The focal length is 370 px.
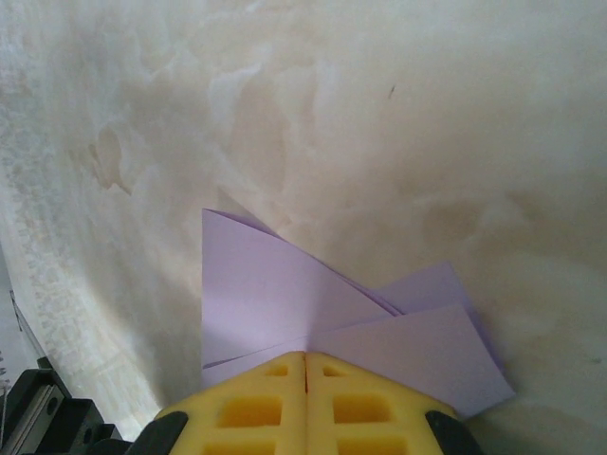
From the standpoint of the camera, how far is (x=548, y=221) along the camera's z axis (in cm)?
5.0

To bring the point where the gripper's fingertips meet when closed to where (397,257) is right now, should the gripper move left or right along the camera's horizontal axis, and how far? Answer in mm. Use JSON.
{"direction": "right", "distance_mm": 17}

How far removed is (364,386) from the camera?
7.3 cm

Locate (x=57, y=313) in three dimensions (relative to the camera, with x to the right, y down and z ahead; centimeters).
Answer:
(-23.2, 7.7, 34.8)

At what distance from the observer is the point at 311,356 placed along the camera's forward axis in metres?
0.09

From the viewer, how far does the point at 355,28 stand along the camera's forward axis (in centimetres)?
6.4

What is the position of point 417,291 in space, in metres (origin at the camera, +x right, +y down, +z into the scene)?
(0.020, 0.011, 0.067)

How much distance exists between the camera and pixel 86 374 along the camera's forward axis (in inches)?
12.33

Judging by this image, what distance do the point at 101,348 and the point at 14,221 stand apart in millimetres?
258

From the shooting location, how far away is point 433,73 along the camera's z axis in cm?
5.6

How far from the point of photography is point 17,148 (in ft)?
1.00

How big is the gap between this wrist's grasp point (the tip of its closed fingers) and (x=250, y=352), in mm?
23

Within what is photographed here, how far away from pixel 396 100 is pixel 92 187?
0.571 ft

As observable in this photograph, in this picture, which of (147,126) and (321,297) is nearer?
(321,297)

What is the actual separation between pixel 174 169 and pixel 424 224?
8.6cm

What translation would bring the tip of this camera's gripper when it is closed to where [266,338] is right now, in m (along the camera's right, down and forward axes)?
(-0.011, -0.006, 0.009)

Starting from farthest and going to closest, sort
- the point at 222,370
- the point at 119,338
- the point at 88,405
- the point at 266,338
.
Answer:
1. the point at 119,338
2. the point at 88,405
3. the point at 222,370
4. the point at 266,338

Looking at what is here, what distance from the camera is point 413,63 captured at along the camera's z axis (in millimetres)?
58

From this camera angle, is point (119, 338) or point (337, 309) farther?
point (119, 338)

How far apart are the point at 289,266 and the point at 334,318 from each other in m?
0.02

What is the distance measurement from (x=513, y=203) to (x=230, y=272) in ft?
0.25

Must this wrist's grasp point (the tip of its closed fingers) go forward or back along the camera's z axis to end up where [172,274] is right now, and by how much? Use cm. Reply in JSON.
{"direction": "forward", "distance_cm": 4.8}

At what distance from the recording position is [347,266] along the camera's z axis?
0.08 metres

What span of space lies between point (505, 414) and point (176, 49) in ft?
0.38

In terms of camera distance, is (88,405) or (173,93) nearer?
(173,93)

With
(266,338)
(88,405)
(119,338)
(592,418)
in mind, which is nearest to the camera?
(592,418)

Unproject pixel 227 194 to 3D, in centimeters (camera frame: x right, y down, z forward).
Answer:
(-2.1, -1.0, 10.3)
